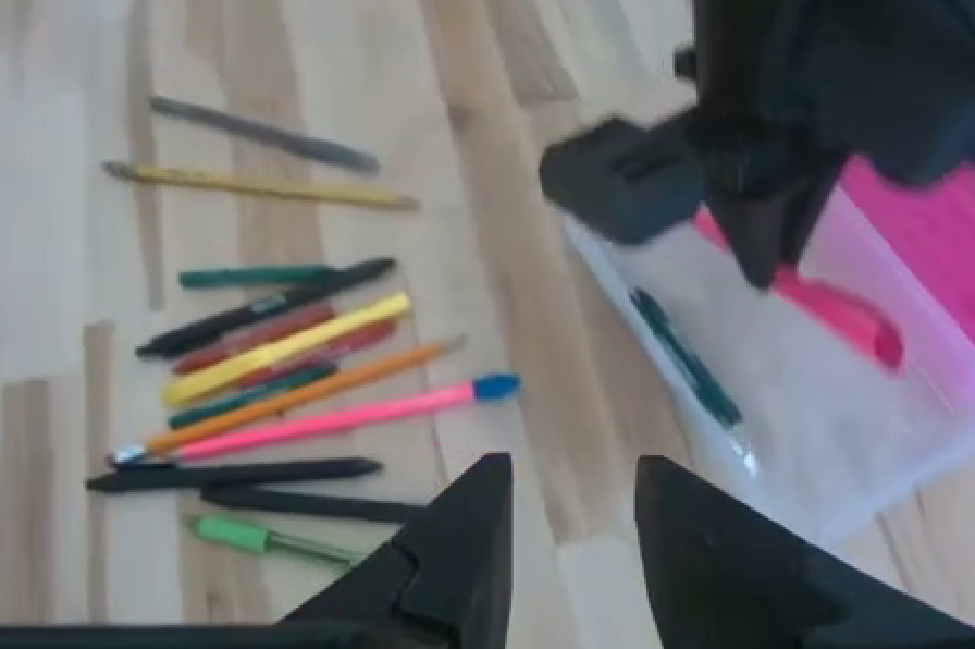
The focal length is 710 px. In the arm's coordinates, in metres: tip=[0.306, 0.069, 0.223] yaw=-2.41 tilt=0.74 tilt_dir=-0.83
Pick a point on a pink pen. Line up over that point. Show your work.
Pink pen: pixel (490, 388)
Spot straight below the gripper: (535, 589)
Gap right in the picture ≈ -0.022 m
Gap up in the picture ≈ 0.098 m
Picture right, in the arm's axes = (cos(yaw), sin(yaw)) = (cos(-2.41), sin(-2.41)) = (-0.744, -0.668)
Picture up, in the arm's axes = (-sin(yaw), cos(yaw)) = (0.668, -0.744)
Move = gap right × picture right + gap up × picture up = -0.022 × (-0.744, -0.668) + 0.098 × (0.668, -0.744) = (0.082, -0.058) m
Goal = tip + move = (0.306, 0.069) + (0.082, -0.058) = (0.388, 0.011) m
Distance to move = √(0.082² + (-0.058)²) = 0.100 m
Lined up to begin with (within 0.02 m)? 0.100 ≥ 0.02, so no
